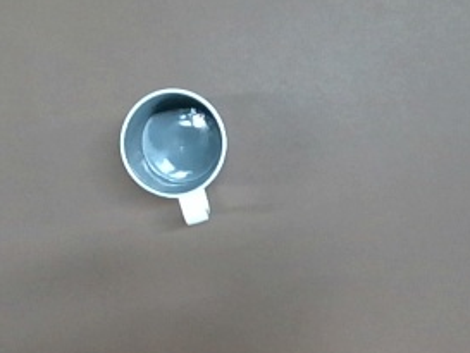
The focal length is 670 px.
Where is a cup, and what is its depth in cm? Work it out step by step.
Location: (173, 131)
Endpoints: (120, 139), (220, 166)
Size in pixels = sqrt((220 - 120)**2 + (166 - 139)**2) = 104 px
Physical size ~ 9.2 cm
Depth = focal length * physical size / size in pixels = 670 * 9.2 / 104 = 59.3 cm
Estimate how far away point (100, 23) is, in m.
0.590
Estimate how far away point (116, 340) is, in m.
0.647
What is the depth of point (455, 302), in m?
0.630
